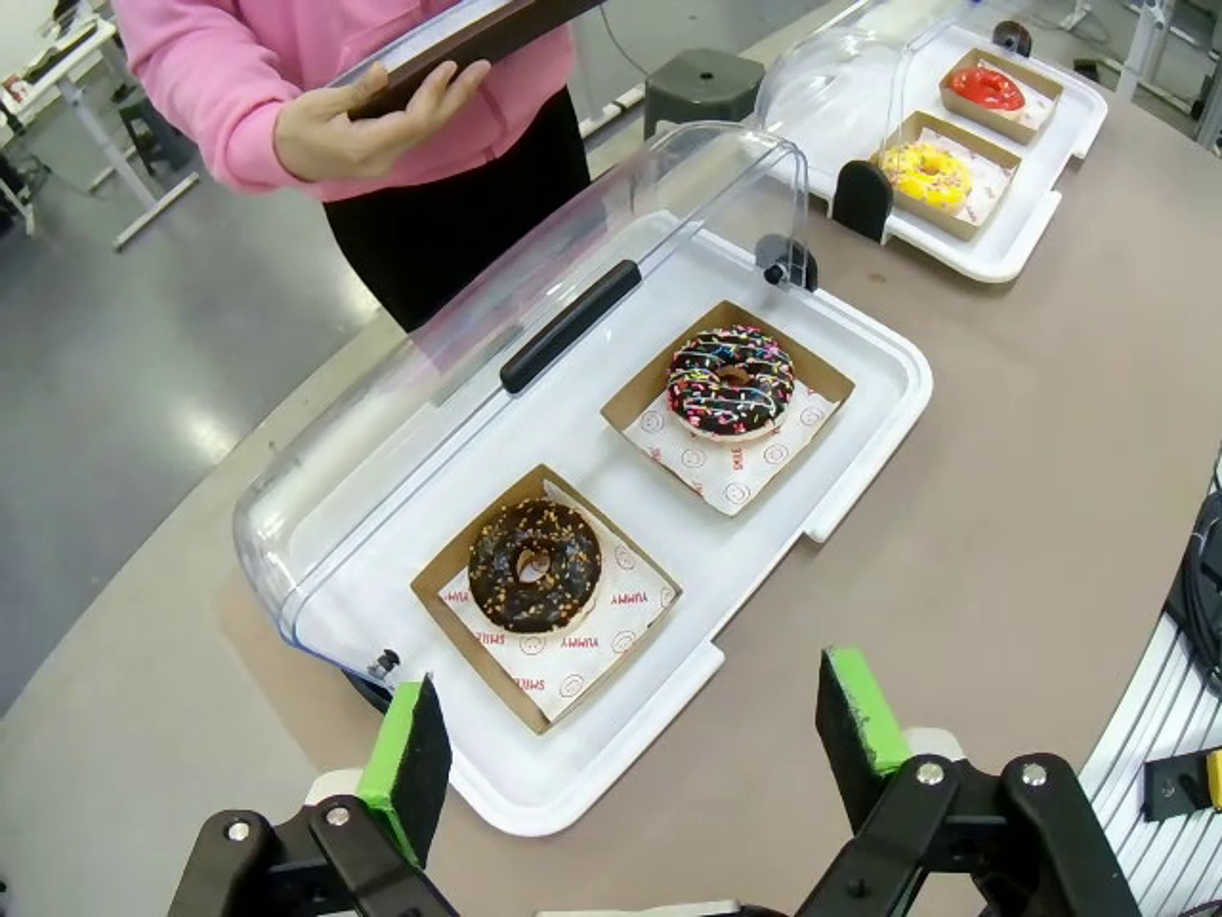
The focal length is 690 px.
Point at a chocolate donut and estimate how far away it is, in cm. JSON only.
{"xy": [537, 530], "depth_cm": 46.7}
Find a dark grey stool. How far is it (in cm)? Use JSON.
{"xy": [707, 85], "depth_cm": 154.2}
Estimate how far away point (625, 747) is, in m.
0.406
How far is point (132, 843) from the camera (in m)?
1.232
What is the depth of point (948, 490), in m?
0.471
